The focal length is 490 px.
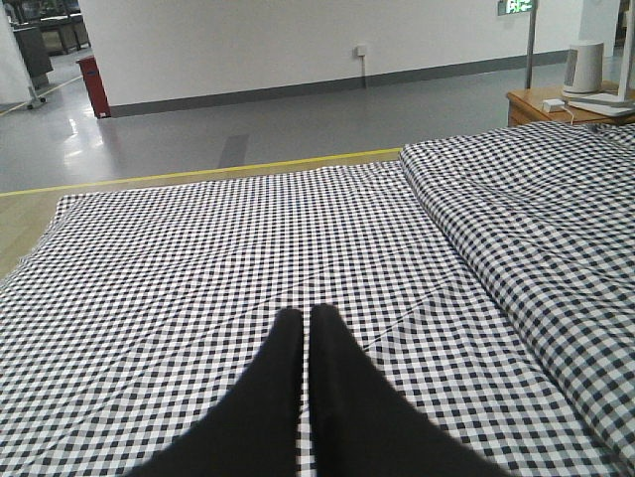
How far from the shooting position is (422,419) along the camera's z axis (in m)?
0.071

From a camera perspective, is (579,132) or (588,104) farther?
(588,104)

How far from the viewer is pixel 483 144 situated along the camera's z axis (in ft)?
4.160

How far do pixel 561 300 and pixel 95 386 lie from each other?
0.677m

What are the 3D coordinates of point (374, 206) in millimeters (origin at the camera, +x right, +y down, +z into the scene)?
(165, -28, 1185)

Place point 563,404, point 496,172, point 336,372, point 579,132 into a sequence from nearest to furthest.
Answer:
point 336,372
point 563,404
point 496,172
point 579,132

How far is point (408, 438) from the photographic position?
0.066 m

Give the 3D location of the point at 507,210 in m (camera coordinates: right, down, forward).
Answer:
(0.386, -0.014, 0.948)

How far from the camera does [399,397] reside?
7.8cm

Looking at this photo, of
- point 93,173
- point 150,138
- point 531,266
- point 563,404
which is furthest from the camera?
point 150,138

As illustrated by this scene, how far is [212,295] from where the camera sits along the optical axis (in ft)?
3.010

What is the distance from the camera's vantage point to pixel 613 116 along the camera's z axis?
5.085ft

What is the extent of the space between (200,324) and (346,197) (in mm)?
553

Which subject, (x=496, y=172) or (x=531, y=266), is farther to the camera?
(x=496, y=172)

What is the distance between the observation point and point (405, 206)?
116.5 cm

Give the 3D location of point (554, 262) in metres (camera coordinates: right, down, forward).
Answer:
(0.384, 0.070, 0.769)

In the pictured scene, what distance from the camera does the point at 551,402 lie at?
0.621 metres

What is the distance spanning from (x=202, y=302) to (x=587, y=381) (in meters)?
0.610

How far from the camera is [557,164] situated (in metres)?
1.097

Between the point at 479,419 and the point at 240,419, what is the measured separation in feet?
2.050

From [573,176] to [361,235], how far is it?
0.457 m

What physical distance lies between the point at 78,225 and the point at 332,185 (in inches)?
26.23

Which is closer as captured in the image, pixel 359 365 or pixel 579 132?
pixel 359 365
